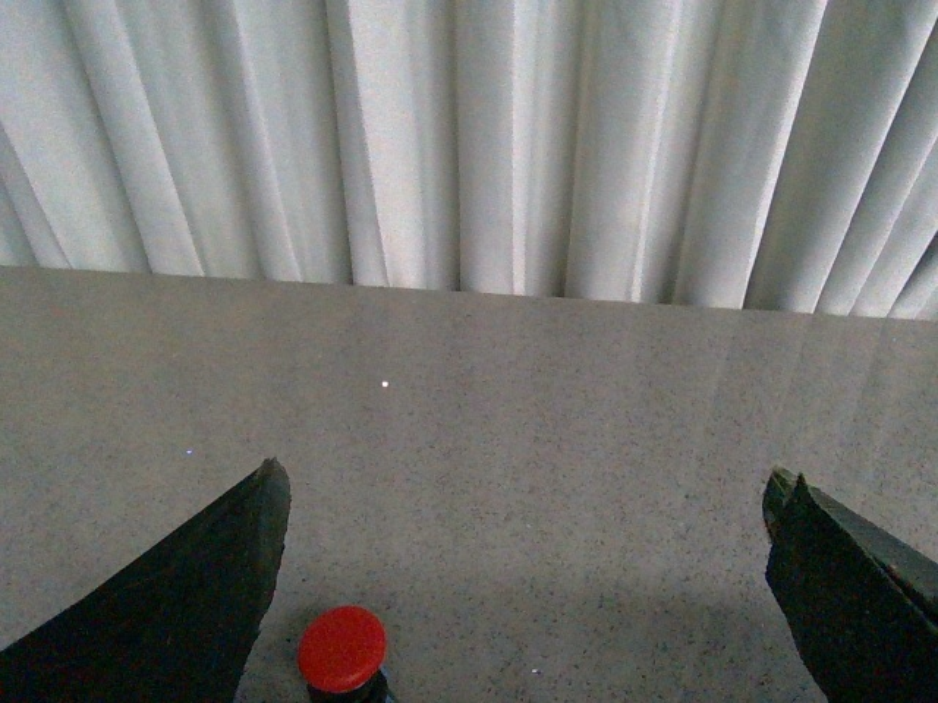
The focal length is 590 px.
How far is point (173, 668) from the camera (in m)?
0.069
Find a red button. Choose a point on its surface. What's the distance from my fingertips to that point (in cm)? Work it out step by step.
Where the fingertips would meet: at (519, 483), depth: about 10.2 cm
Red button: at (342, 651), depth: about 25.1 cm
Forward = object depth - fingertip depth = 25.1 - 10.2 = 14.9 cm
Right of the fingertips: about -6.3 cm
Down from the fingertips: about 10.4 cm
Straight-line distance = sqrt(forward^2 + right^2 + down^2) = sqrt(14.9^2 + (-6.3)^2 + 10.4^2) = 19.2 cm
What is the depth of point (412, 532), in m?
0.399
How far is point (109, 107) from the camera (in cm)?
62.5
